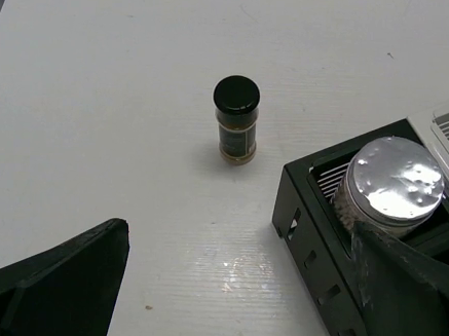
how wide would u say the black-lidded spice jar at (x=235, y=92) is
In centimetres, please. Roughly is fine.

around 3 centimeters

Could you estimate how far the black-lidded spice jar at (x=235, y=92) is from the camera? In centimetres, please. Roughly is fine.

around 35 centimeters

Please tell me the depth of the silver-lidded jar at (x=390, y=189) as seen from the camera. In centimetres, please. Roughly is fine.

around 24 centimeters

